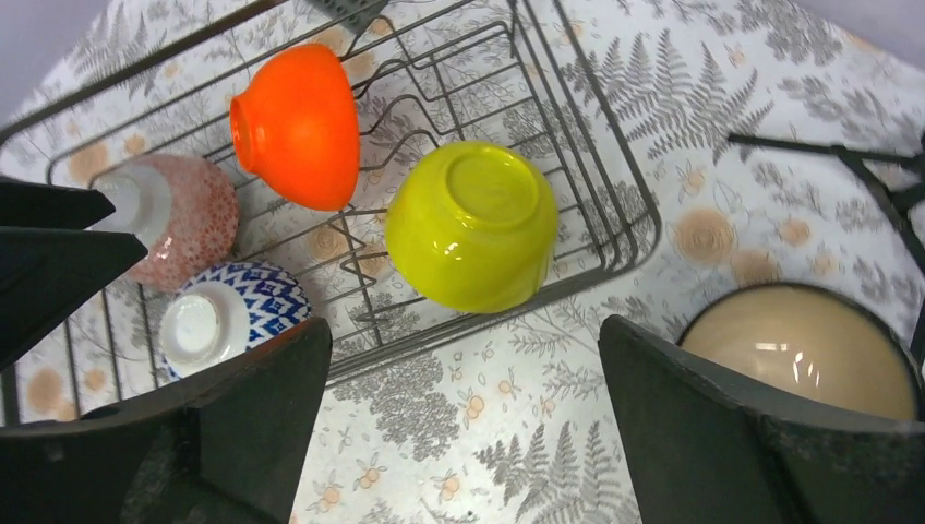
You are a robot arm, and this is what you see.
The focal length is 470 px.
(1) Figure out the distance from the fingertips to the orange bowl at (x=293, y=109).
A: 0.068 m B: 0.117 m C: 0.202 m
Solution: C
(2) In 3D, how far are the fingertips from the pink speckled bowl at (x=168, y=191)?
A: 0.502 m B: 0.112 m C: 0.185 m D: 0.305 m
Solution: D
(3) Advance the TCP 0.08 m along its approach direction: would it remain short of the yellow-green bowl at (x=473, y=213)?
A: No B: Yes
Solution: B
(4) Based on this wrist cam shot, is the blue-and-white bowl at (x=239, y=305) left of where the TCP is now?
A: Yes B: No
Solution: A
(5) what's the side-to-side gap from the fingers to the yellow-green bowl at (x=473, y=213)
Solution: Right: 0.004 m.
